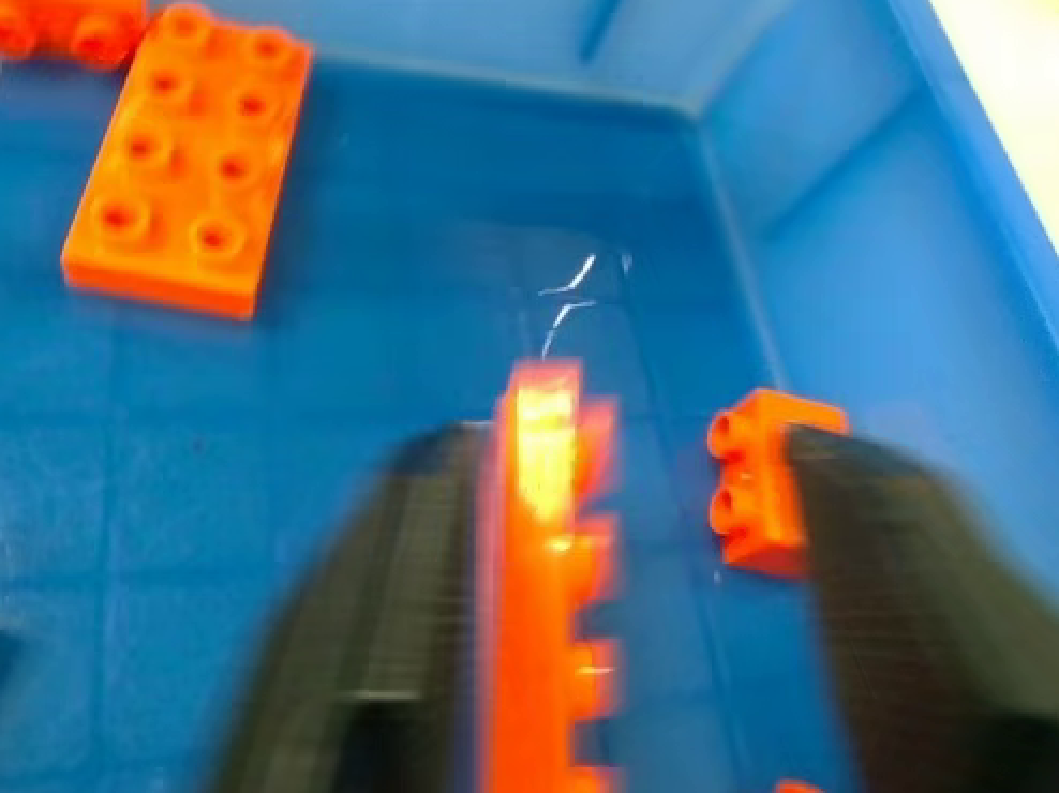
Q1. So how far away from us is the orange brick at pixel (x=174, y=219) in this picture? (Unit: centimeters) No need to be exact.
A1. approx. 16 cm

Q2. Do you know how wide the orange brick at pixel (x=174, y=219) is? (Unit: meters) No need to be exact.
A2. approx. 0.03 m

